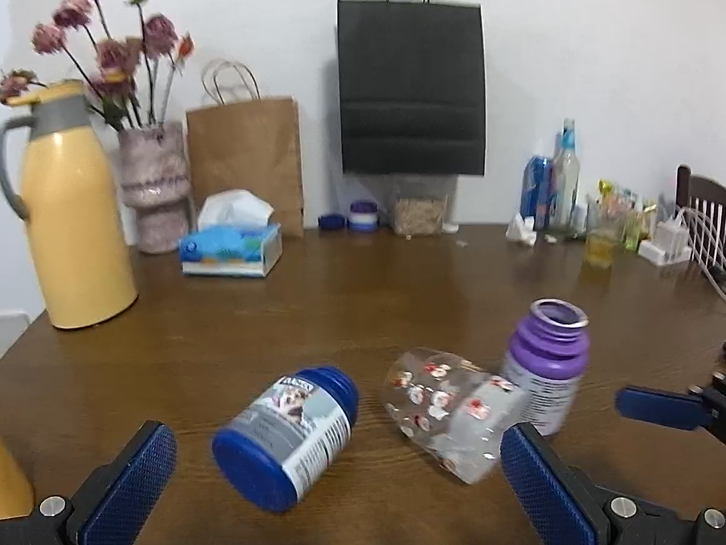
[INFO] which farther the purple-lidded jar at pixel x=546, y=358 or the blue-capped jar at pixel x=289, y=435: The purple-lidded jar.
[INFO] gripper opening for the blue-capped jar at pixel x=289, y=435: 6 cm.
